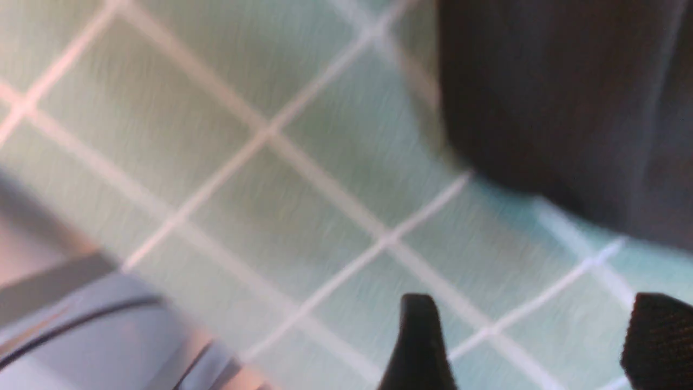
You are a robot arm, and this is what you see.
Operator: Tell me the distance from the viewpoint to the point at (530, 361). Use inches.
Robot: roughly 7 in
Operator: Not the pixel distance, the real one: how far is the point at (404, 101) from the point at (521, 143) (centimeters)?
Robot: roughly 3 cm
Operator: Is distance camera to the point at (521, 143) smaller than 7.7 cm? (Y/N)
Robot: N
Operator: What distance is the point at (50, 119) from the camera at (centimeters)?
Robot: roughly 13 cm
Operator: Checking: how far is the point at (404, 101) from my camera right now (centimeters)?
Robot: roughly 13 cm
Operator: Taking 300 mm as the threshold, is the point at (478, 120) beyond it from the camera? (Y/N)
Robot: N
